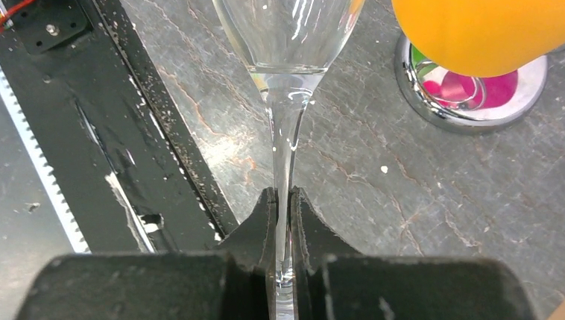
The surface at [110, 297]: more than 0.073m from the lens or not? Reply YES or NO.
NO
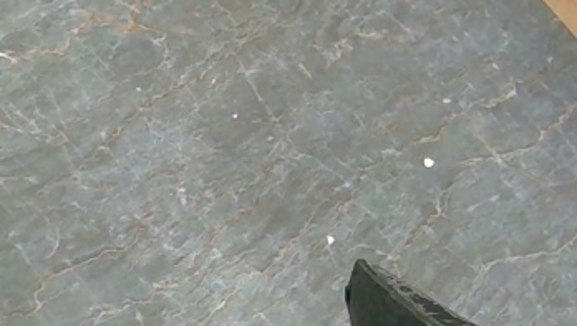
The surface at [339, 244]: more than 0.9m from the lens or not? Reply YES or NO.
NO
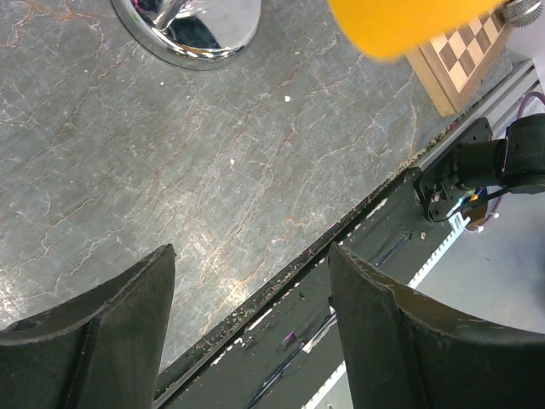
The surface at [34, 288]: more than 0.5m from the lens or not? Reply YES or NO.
NO
